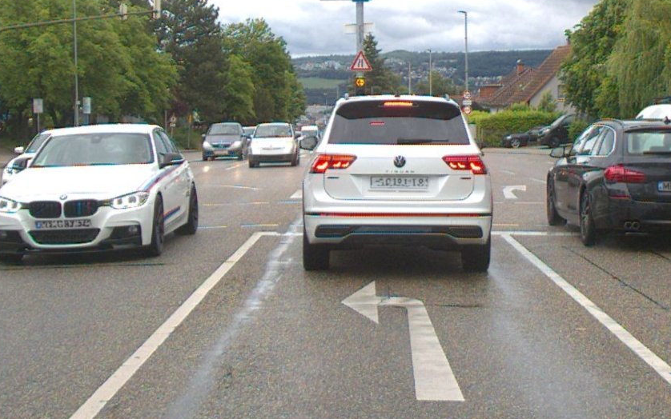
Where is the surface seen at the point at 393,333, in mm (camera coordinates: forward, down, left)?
(8921, 805, -402)

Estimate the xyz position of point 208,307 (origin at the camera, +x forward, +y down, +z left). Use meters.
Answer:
(10.29, 0.73, 0.99)

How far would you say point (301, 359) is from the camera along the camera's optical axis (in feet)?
26.1

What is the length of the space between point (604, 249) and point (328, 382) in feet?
26.4

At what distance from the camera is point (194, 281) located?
11.9m

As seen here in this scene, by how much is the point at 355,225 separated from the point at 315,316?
2.11 meters

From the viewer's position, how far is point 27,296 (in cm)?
1132

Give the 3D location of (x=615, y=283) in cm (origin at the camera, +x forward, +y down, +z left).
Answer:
(1145, 62, -248)

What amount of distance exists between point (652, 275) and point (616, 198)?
1931 mm

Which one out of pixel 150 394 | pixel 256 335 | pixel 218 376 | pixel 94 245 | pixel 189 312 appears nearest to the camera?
pixel 150 394

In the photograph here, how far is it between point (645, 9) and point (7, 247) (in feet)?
111

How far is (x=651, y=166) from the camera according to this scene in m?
13.9

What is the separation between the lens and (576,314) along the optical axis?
966cm

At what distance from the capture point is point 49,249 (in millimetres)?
14520

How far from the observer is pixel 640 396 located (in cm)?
682

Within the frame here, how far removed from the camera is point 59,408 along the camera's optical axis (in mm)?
6777

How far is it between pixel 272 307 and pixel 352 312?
895mm

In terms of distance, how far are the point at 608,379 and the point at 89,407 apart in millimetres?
2872

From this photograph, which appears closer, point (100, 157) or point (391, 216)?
point (391, 216)

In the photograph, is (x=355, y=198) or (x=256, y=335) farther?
(x=355, y=198)

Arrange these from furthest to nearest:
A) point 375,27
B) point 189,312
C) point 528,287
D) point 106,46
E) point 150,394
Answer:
point 106,46 → point 375,27 → point 528,287 → point 189,312 → point 150,394

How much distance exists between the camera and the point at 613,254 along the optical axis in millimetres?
14065

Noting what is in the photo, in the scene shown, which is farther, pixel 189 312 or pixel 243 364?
pixel 189 312
